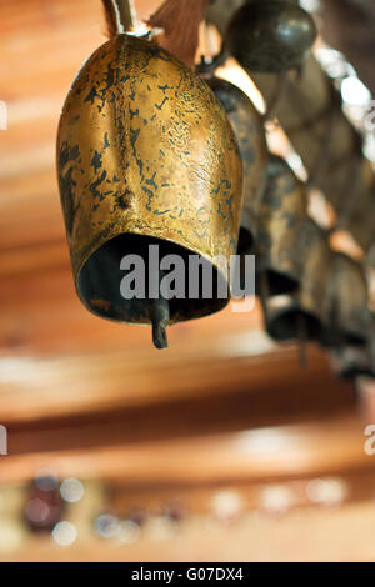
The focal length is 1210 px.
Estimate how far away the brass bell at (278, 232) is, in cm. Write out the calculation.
Endpoints: (283, 159), (270, 294)
Actual span ≈ 10.1 cm
Apparent span = √((283 − 270)² + (294 − 159)²) = 136 px
Depth = focal length × actual span / apparent span = 1210 × 10.1 / 136 = 89.9 cm
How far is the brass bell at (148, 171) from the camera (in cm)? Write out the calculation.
Endpoints: (142, 37), (160, 348)
Actual span ≈ 13.9 cm
Apparent span = √((160 − 142)² + (348 − 37)²) = 312 px
Depth = focal length × actual span / apparent span = 1210 × 13.9 / 312 = 53.9 cm
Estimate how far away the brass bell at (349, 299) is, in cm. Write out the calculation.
Endpoints: (337, 252), (342, 346)
Actual span ≈ 9.4 cm
Apparent span = √((342 − 337)² + (346 − 252)²) = 94 px
Depth = focal length × actual span / apparent span = 1210 × 9.4 / 94 = 121.0 cm
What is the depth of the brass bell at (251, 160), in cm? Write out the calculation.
Endpoints: (216, 77), (248, 253)
Actual span ≈ 10.9 cm
Apparent span = √((248 − 216)² + (253 − 77)²) = 179 px
Depth = focal length × actual span / apparent span = 1210 × 10.9 / 179 = 73.7 cm
